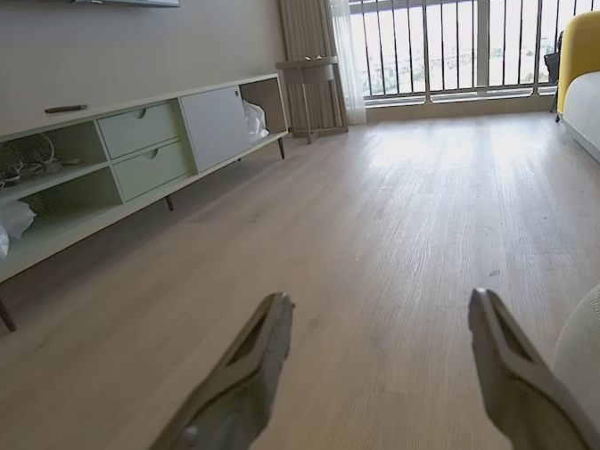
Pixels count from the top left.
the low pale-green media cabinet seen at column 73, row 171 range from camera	59 inches
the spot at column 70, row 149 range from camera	63 inches
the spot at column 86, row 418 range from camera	37 inches
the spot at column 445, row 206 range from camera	65 inches
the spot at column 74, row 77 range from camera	75 inches
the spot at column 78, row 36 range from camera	76 inches
